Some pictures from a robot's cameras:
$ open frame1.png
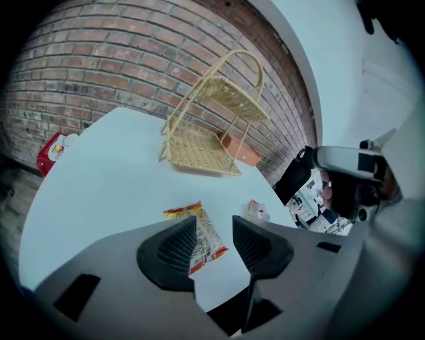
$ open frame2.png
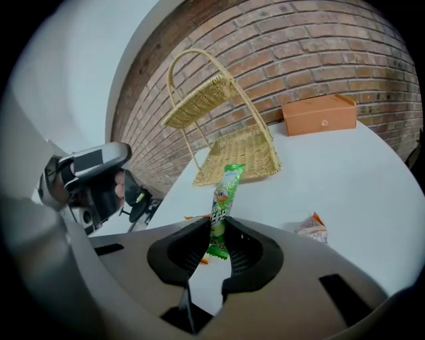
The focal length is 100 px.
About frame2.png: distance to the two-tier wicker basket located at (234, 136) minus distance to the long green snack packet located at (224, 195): 11.0 in
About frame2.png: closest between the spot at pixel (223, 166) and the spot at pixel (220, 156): The spot at pixel (223, 166)
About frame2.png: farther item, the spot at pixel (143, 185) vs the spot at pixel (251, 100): The spot at pixel (143, 185)
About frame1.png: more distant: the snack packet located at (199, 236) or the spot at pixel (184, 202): The spot at pixel (184, 202)
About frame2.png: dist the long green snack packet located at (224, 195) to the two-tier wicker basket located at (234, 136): 12.9 in
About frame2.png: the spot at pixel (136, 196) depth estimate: 62.3 in
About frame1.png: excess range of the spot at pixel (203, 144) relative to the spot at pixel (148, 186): 8.4 in
